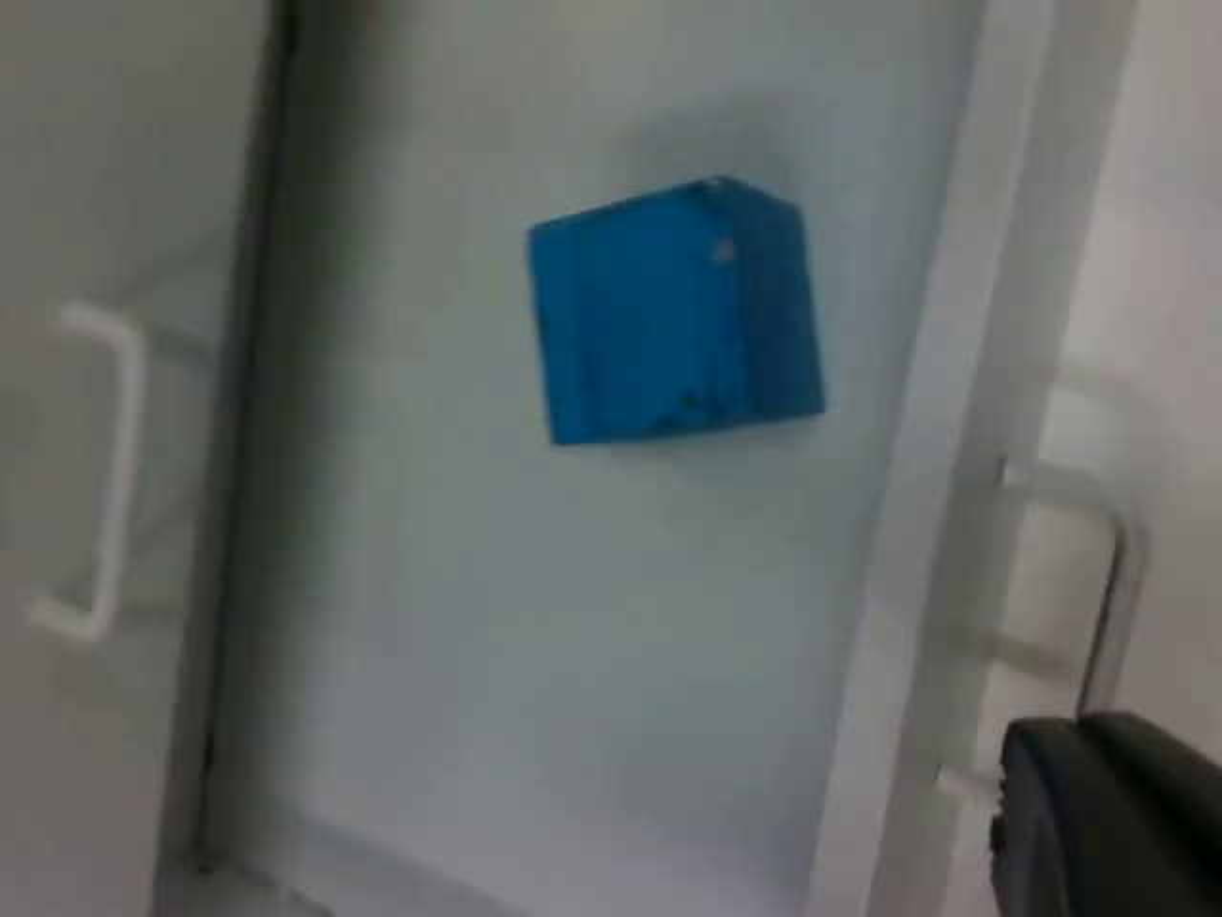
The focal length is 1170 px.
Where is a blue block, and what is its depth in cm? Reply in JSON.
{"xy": [673, 295], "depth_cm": 24.8}
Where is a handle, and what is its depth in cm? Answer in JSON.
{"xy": [86, 625], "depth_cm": 26.5}
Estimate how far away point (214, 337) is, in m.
0.282
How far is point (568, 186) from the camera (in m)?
0.335
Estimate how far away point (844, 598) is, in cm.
28.5
